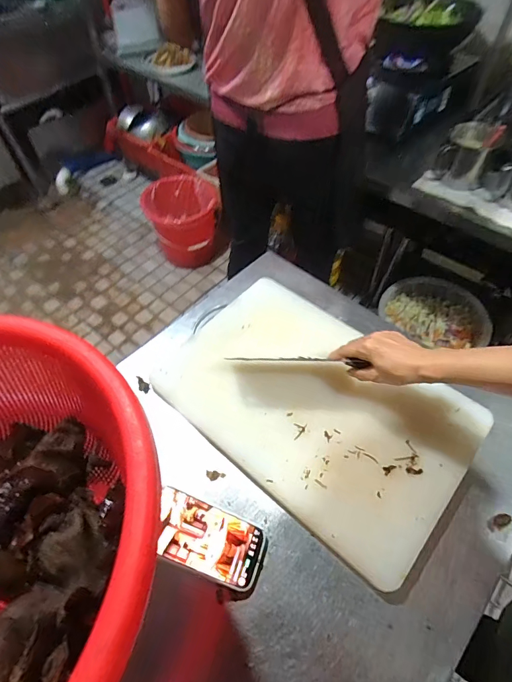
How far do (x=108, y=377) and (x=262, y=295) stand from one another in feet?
1.328

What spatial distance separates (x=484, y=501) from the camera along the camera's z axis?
52.0 centimetres

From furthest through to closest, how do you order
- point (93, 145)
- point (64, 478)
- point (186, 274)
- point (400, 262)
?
point (93, 145), point (186, 274), point (400, 262), point (64, 478)

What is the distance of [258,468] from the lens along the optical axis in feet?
1.753

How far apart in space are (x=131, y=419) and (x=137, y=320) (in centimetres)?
144.9

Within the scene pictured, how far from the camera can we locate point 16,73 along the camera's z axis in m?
1.804

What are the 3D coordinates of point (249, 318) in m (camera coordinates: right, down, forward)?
(-0.011, -0.040, 0.688)

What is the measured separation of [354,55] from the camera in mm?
715

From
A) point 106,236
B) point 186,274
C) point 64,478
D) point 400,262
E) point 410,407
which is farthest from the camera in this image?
point 106,236

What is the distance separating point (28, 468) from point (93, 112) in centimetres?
225.9

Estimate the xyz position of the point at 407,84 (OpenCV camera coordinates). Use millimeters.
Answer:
(408, -689, 1045)

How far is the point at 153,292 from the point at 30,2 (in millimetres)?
1393

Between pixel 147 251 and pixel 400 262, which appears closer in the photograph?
pixel 400 262

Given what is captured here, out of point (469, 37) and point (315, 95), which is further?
point (469, 37)

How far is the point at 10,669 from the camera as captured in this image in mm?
302

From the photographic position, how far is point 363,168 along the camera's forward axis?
128.0 cm

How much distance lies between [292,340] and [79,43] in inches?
77.11

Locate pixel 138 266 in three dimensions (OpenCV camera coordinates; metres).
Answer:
(-0.570, -0.361, 1.887)

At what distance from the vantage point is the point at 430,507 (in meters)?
0.498

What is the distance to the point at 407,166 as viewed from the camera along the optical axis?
1289 millimetres

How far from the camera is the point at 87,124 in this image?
6.964 feet

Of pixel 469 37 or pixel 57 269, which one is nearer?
pixel 469 37

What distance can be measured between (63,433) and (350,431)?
374 mm
